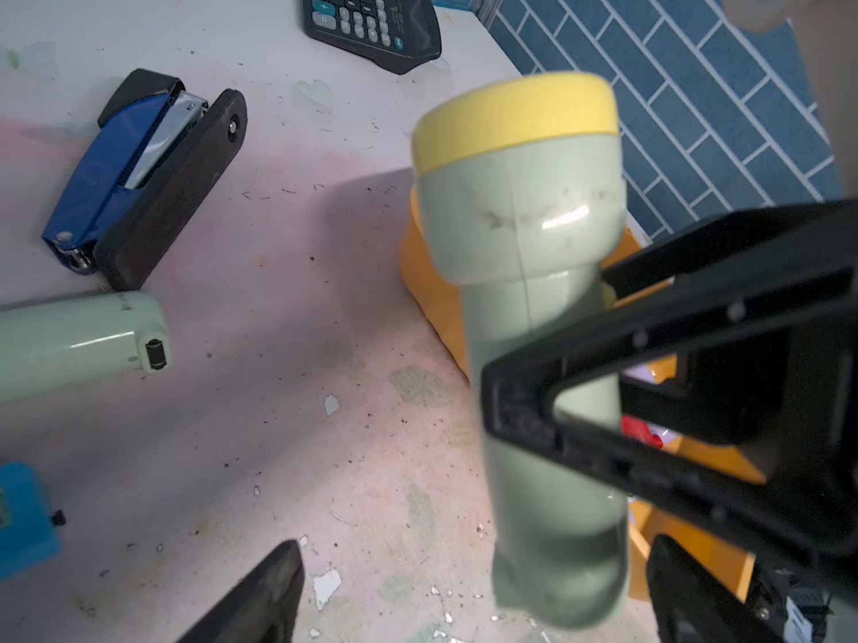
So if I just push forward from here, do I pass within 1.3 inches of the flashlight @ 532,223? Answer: No.
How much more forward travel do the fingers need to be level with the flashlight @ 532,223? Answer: Around 2.0 centimeters.
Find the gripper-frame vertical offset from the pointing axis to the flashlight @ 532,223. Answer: 6.8 centimeters up.
